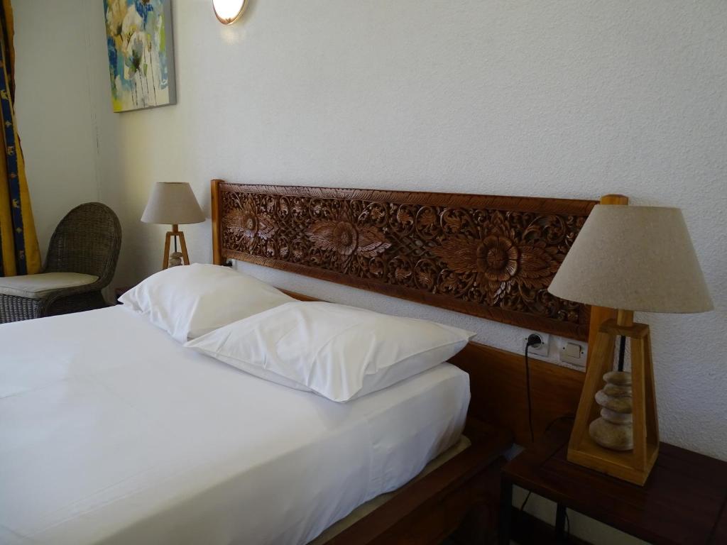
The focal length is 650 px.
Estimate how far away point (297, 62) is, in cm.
202.8
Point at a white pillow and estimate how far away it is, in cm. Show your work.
Location: (333, 347)
Endpoints: (184, 345), (459, 350)
Span in pixels = sqrt((459 - 184)**2 + (350 - 345)**2) = 275 px
Actual span ~ 61.7 cm
Depth = focal length * actual span / span in pixels = 650 * 61.7 / 275 = 145.8 cm
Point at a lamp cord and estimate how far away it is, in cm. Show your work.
Location: (529, 343)
Endpoints: (531, 335), (531, 441)
Span in pixels = 441 - 335 = 106 px
Actual span ~ 24.4 cm
Depth = focal length * actual span / span in pixels = 650 * 24.4 / 106 = 149.6 cm
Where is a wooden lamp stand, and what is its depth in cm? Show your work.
Location: (640, 404)
Endpoints: (615, 476), (625, 310)
Span in pixels = sqrt((625 - 615)**2 + (476 - 310)**2) = 166 px
Actual span ~ 31.3 cm
Depth = focal length * actual span / span in pixels = 650 * 31.3 / 166 = 122.6 cm
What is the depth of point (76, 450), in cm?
116.9
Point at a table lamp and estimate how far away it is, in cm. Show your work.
Location: (627, 285)
Endpoints: (611, 473), (640, 207)
Span in pixels = sqrt((640 - 611)**2 + (473 - 207)**2) = 268 px
Actual span ~ 47.6 cm
Depth = focal length * actual span / span in pixels = 650 * 47.6 / 268 = 115.4 cm
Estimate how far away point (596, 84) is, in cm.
135.8
